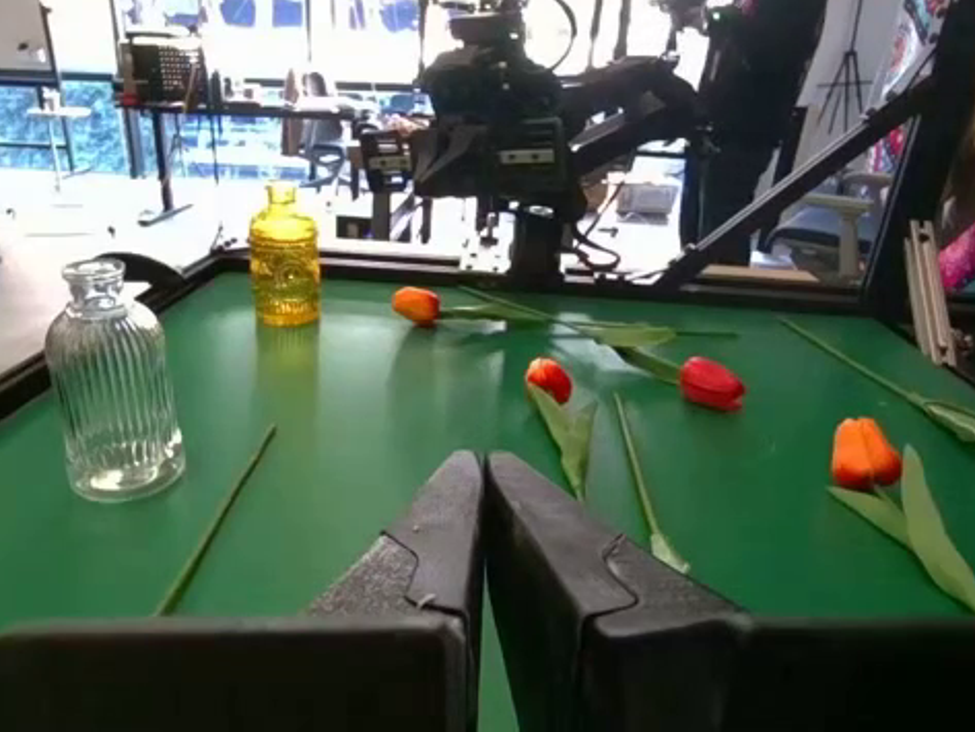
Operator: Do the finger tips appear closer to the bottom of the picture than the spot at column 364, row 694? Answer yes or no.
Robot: No.
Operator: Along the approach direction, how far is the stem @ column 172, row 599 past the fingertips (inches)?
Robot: The stem @ column 172, row 599: 6.1 in.
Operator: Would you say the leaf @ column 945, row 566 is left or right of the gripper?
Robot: Right for the leaf @ column 945, row 566.
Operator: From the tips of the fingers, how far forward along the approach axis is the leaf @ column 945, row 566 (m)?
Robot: Something like 0.185 m.
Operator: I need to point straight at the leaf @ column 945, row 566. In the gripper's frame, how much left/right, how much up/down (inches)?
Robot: You'd move 10.1 in to the right and 6.1 in down.
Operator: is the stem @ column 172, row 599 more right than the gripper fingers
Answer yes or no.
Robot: no
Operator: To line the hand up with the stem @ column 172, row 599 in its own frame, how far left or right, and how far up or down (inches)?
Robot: In the gripper frame, pointing the fingers straight at the stem @ column 172, row 599 calls for a shift of 4.9 in to the left and 5.9 in down.
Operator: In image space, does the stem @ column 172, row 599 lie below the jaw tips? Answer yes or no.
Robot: Yes.
